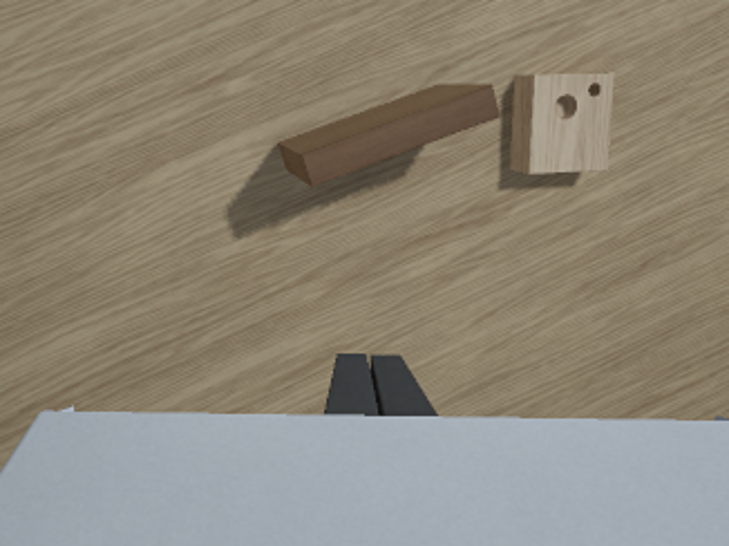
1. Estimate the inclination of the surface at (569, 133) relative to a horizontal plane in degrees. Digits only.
0
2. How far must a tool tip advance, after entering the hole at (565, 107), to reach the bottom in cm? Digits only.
1.2
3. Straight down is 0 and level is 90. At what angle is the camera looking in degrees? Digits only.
22
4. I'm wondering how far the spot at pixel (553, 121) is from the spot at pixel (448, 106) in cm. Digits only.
12.6
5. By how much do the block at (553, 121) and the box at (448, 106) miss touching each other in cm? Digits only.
5.5
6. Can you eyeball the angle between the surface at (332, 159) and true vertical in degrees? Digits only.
89
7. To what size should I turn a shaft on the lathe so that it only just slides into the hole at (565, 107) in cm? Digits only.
1.9
